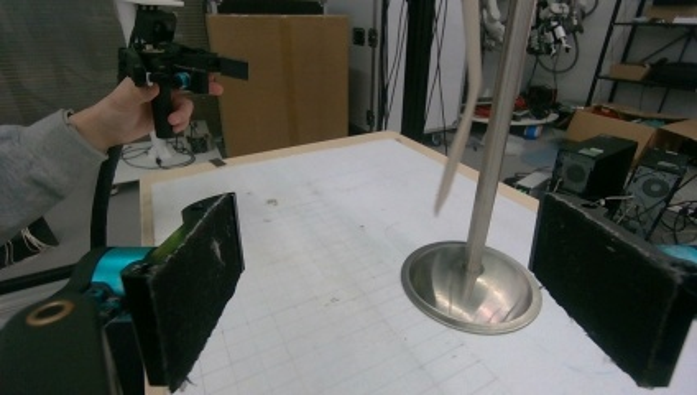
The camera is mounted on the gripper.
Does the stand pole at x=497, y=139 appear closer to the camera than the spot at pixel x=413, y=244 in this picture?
yes
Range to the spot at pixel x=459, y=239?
46.5 cm, roughly.
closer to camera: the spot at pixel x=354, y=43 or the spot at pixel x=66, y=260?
That's the spot at pixel x=66, y=260.
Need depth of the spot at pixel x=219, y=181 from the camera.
I'd say 63.5 cm.
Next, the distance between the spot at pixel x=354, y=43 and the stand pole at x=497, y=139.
Around 239.4 cm, point to point.
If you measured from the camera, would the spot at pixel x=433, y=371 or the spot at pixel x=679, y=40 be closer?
the spot at pixel x=433, y=371
